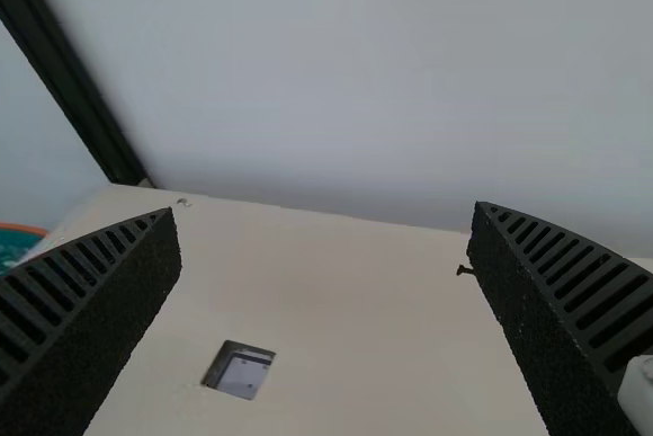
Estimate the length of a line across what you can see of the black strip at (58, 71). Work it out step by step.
Actual size ~ 5.7 cm
Opposite edges: (43, 81), (79, 58)
Apparent size = sqrt((79 - 43)**2 + (81 - 58)**2) = 43 px
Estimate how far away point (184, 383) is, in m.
0.43
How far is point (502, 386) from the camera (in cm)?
38.7
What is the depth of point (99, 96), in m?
0.61
